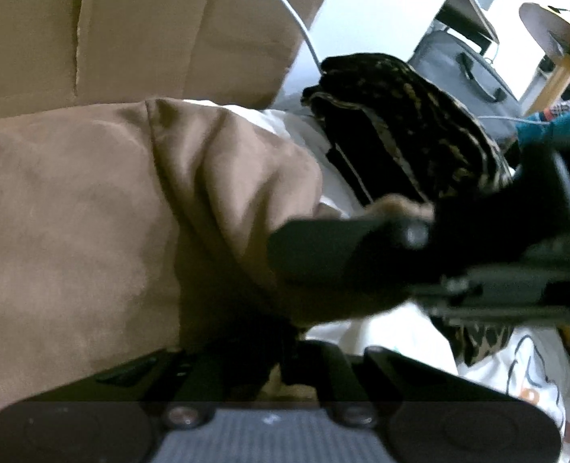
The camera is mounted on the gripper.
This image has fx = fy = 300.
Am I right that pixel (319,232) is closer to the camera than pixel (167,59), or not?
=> yes
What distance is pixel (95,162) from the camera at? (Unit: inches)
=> about 6.4 inches
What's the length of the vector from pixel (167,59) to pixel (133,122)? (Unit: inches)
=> about 4.1 inches
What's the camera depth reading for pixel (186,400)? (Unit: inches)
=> about 2.4 inches
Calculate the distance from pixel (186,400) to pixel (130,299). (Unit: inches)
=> about 3.2 inches
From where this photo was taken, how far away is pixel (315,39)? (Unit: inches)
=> about 11.7 inches
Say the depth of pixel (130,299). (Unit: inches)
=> about 4.9 inches
